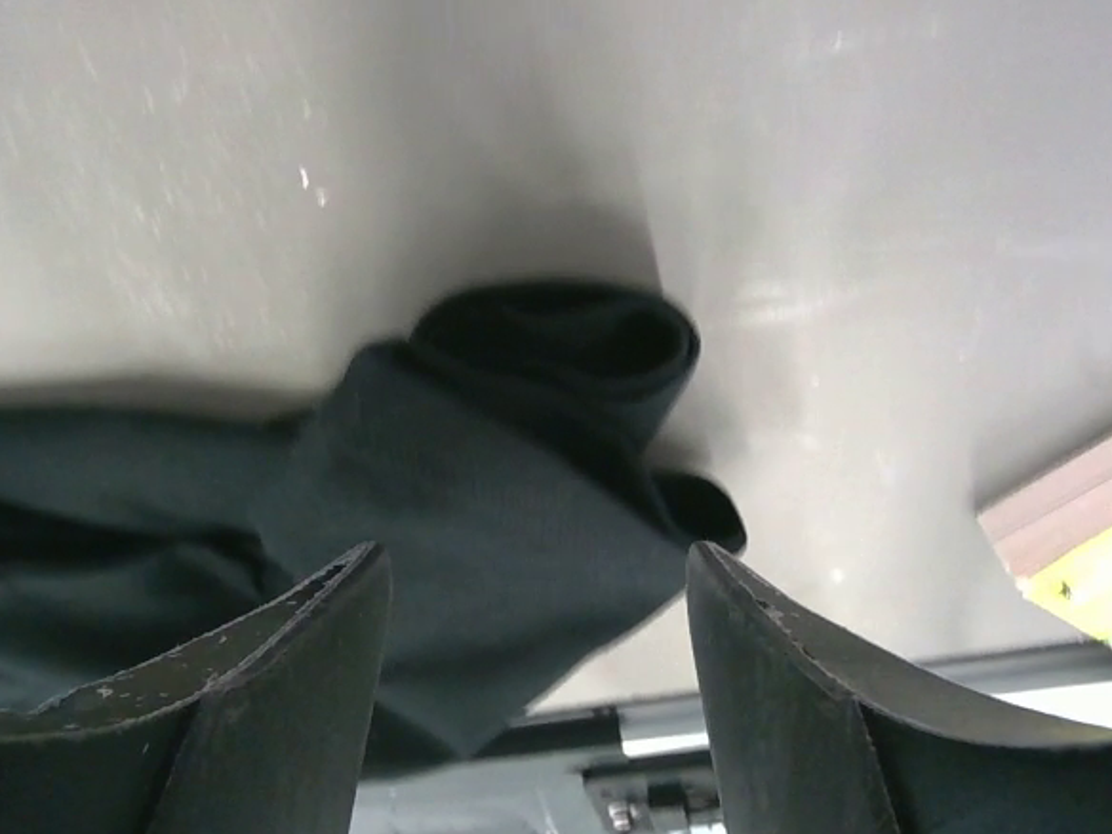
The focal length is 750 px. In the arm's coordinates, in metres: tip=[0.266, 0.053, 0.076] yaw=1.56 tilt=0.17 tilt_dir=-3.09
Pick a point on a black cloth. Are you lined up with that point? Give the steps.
Black cloth: at (476, 444)
Going straight down, the gripper lands at: (539, 466)
Gap right in the picture ≈ -0.014 m
Gap up in the picture ≈ 0.005 m
Picture right, in the arm's axes = (cos(yaw), sin(yaw)) = (cos(1.56), sin(1.56)) = (0.011, 1.000)
Picture up, in the arm's axes = (-sin(yaw), cos(yaw)) = (-1.000, 0.011)
Move = gap right · picture right + gap up · picture up = -0.014 · (0.011, 1.000) + 0.005 · (-1.000, 0.011) = (-0.005, -0.014) m
New position = tip + move = (0.266, 0.053) + (-0.005, -0.014) = (0.261, 0.039) m
Length of the move = √((-0.005)² + (-0.014)²) = 0.015 m
Lined up (within 0.02 m)? 0.015 < 0.02, so yes
